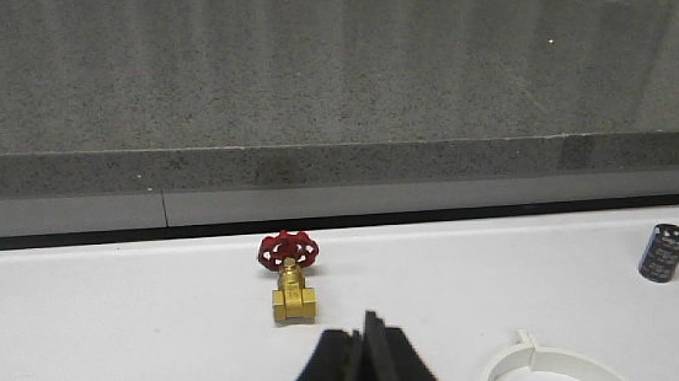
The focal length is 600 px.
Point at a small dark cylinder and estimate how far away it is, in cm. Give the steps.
Pixel: (669, 239)
Endpoints: (650, 279), (676, 225)
Span in pixels = sqrt((676 - 650)^2 + (279 - 225)^2) = 60 px
True span ≈ 5.1 cm
Distance from the camera = focal length * true span / span in pixels = 600 * 5.1 / 60 = 51.0 cm
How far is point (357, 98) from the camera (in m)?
0.596
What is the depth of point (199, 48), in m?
0.689
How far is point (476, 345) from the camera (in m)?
0.470
